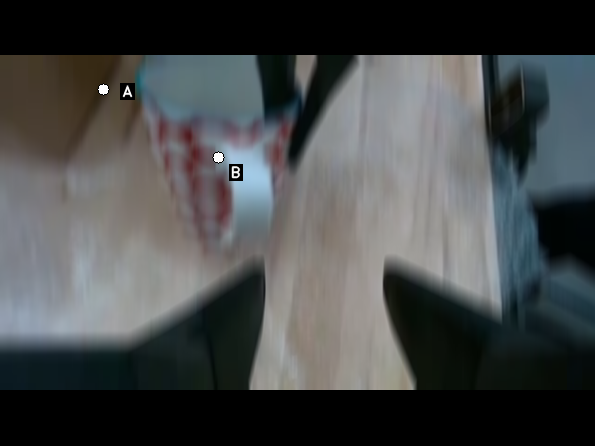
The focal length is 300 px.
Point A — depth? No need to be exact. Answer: Maybe 282 millimetres.
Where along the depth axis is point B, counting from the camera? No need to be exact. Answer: About 138 millimetres.
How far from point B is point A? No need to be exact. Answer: Roughly 225 millimetres in a straight line.
